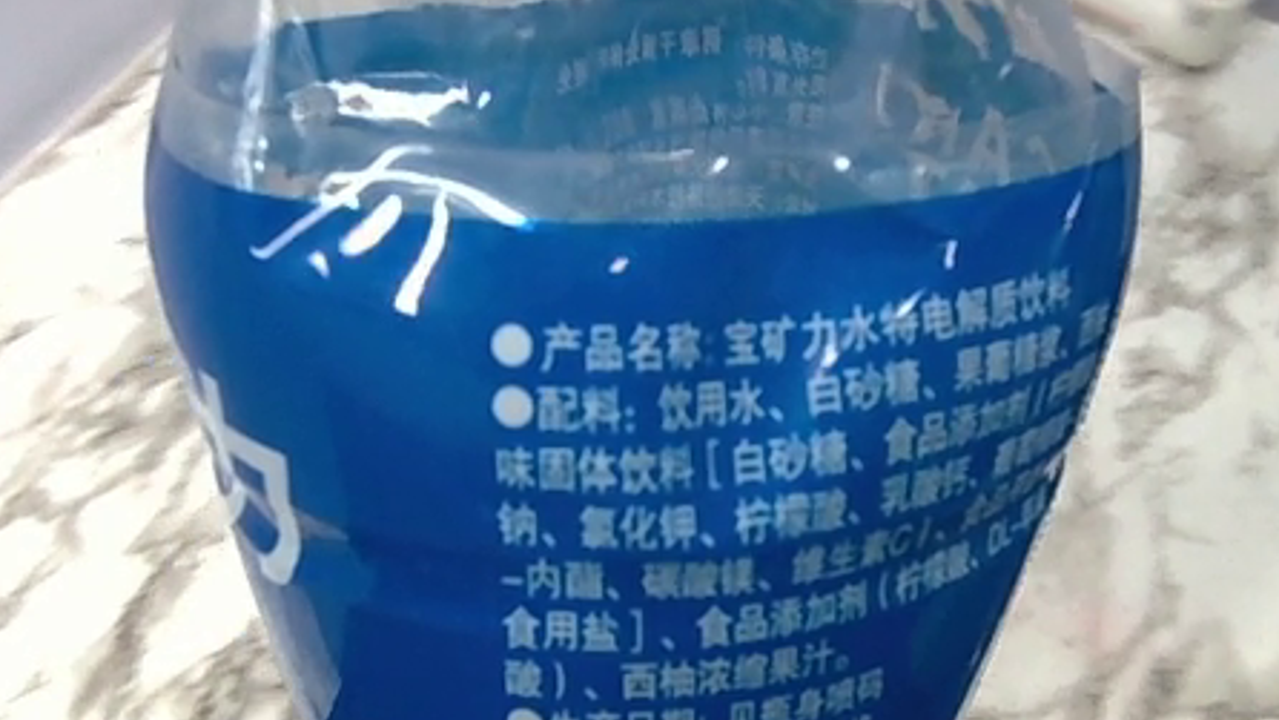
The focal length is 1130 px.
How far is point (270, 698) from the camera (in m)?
0.472
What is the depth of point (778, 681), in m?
0.064
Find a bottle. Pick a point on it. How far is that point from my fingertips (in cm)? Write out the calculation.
Where the fingertips would meet: at (663, 650), depth ≈ 14.9 cm
Bottle: at (649, 523), depth ≈ 5.7 cm
Ahead = object depth - fingertip depth = 5.7 - 14.9 = -9.2 cm
Right of the fingertips ≈ 0.3 cm
Down from the fingertips ≈ -1.8 cm
Total distance = sqrt(ahead^2 + right^2 + down^2) = sqrt((-9.2)^2 + 0.3^2 + (-1.8)^2) = 9.4 cm
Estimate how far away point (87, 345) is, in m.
0.560
